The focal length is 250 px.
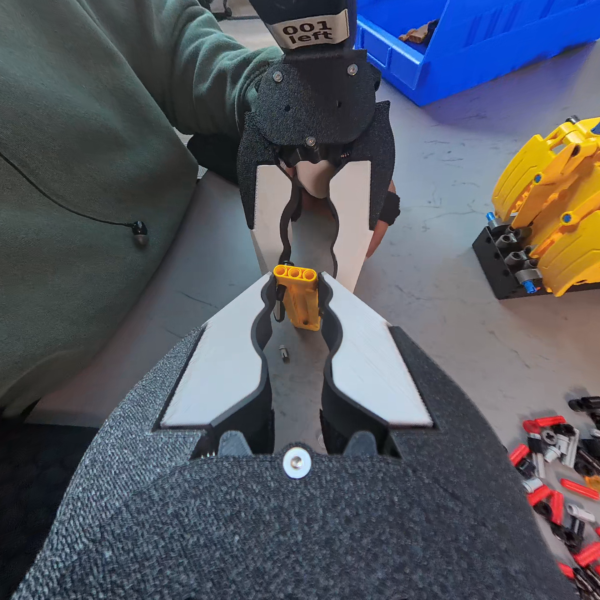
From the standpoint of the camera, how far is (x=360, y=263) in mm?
157

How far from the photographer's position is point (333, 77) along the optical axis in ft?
0.475

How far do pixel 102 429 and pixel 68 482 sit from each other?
0.571 ft

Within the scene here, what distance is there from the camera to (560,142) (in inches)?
5.72

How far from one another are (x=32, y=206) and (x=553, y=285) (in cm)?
35.3

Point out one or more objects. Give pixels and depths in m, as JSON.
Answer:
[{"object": "green sleeve", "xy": [209, 69], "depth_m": 0.267}, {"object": "blue bin", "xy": [471, 48], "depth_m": 0.281}]

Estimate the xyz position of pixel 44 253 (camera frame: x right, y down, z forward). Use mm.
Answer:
(-182, -33, 179)

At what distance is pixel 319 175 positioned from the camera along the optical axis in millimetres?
183

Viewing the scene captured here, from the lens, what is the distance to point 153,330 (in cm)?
23.4

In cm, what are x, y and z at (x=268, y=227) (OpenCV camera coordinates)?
(-2.1, -4.7, 16.4)

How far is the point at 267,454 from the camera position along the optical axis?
176 millimetres

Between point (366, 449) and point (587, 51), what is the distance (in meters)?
0.577

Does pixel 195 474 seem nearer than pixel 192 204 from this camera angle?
Yes

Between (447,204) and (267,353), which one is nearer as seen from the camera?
(267,353)

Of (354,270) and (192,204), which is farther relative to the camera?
(192,204)

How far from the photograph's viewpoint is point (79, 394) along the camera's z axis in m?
0.215

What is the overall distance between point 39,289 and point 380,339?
23.0 cm

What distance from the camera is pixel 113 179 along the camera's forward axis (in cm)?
21.9
